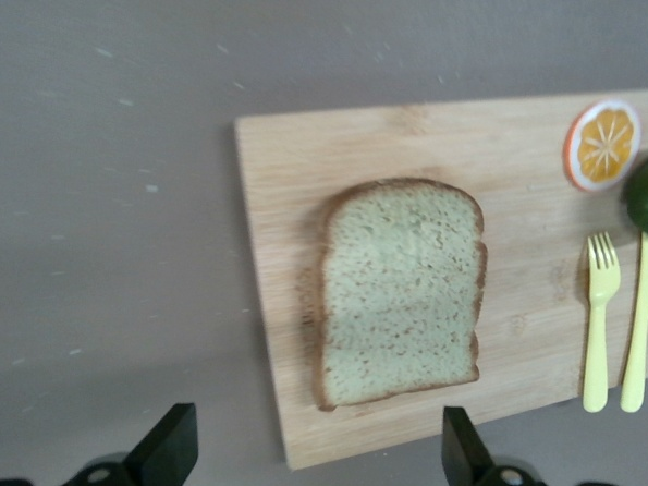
finger alignment to the wooden cutting board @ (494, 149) (inches): 4.0 to the right, then 4.7 up
the bread side-to-side offset from the jaws (inches): 1.7 to the right
the wooden cutting board along-axis offset from the gripper tips (inches): 4.4
